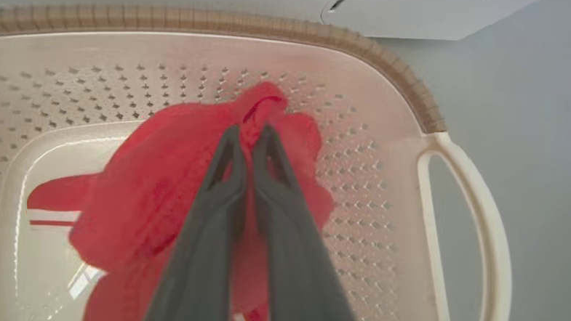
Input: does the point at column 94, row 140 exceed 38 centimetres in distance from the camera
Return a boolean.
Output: false
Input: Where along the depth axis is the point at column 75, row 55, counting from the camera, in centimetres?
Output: From where the picture was taken, the point at column 75, row 55 is about 18.6 centimetres away.
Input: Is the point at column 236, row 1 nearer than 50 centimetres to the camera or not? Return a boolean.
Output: true
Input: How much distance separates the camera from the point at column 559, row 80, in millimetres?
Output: The range from the camera to the point at column 559, row 80 is 421 millimetres.
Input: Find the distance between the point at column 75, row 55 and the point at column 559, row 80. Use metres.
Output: The distance separating the point at column 75, row 55 and the point at column 559, row 80 is roughly 0.495 metres.
